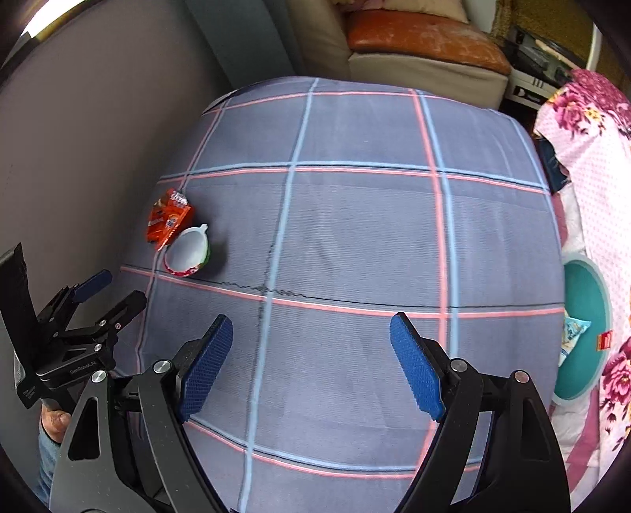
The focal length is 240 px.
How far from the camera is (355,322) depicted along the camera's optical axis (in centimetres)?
20.4

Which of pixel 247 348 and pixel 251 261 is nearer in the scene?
pixel 247 348

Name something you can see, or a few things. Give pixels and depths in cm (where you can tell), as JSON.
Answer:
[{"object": "cup", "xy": [189, 250], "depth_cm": 24.8}, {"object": "pink floral blanket", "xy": [592, 130]}, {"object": "wrapper", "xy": [168, 219], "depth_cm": 26.8}, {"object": "teal basin", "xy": [583, 331]}]

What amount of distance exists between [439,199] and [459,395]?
21.6 cm

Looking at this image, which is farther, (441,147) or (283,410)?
(441,147)

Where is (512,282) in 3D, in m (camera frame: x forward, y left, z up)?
(0.179, -0.200, -0.028)

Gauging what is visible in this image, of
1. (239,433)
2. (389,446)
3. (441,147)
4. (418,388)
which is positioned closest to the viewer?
(418,388)

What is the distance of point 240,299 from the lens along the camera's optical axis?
23.4 cm

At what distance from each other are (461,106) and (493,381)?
37.6 cm

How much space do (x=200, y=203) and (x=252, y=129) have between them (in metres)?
0.137

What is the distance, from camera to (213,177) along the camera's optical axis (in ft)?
0.990

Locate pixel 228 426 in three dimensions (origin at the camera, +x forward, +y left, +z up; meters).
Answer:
(0.188, 0.083, -0.172)

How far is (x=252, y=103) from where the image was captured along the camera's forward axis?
13.90 inches

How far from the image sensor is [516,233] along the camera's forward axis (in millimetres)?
192

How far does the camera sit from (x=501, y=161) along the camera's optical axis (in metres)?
0.224

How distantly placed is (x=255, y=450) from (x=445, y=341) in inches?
8.13

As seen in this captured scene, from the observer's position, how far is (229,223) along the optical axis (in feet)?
0.881

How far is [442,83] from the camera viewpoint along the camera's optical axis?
63.0 centimetres
